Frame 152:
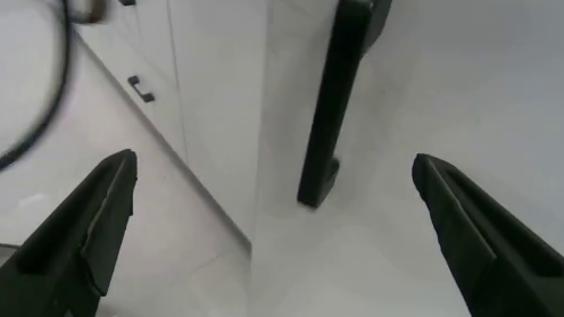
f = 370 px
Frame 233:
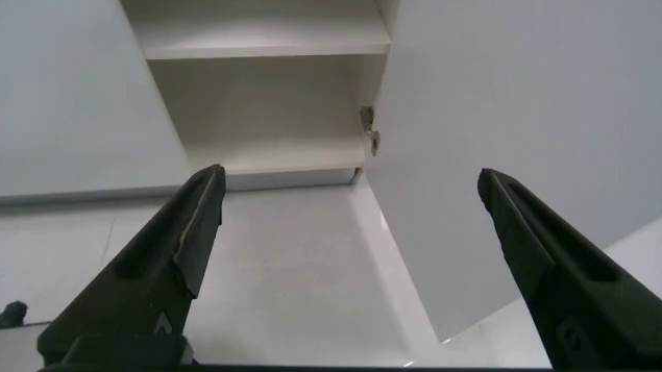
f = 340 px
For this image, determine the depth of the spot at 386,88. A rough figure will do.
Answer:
58 centimeters
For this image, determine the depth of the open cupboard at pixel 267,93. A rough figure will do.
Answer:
83 centimeters
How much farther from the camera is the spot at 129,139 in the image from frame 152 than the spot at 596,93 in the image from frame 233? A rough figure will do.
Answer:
78 centimeters
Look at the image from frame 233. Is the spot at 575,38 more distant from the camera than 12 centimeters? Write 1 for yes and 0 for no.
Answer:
1
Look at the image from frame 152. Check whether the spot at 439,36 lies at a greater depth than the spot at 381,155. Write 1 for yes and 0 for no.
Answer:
0
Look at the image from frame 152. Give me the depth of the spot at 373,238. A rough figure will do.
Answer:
35 centimeters
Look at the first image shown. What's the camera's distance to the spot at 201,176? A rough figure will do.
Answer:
67 centimeters
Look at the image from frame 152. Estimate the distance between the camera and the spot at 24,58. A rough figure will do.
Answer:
124 centimeters
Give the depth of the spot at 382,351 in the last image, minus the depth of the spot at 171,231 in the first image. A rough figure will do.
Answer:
-18 centimeters
